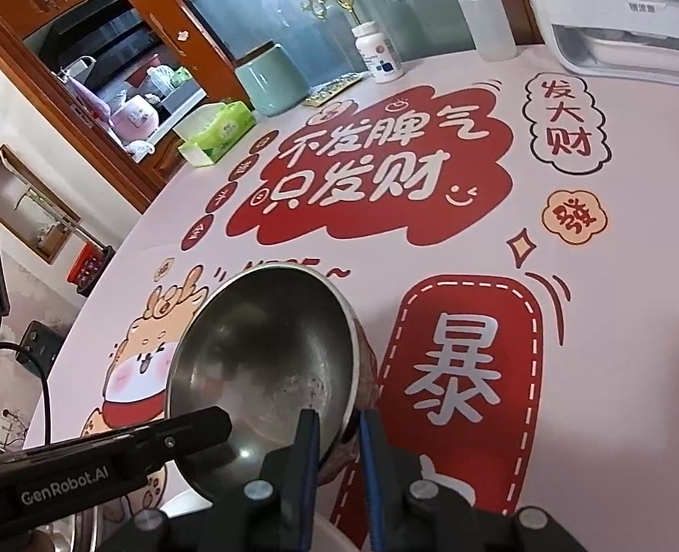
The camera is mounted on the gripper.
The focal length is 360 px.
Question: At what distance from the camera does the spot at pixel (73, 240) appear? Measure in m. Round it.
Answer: 1.39 m.

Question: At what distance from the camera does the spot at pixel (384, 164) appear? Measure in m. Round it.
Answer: 0.35 m.

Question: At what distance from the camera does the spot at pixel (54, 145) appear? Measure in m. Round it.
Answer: 1.17 m.

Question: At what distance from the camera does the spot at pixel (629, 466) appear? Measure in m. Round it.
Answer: 0.11 m.

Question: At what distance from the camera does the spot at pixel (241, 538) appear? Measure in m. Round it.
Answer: 0.05 m.

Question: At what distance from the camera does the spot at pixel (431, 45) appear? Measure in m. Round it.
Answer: 0.53 m.

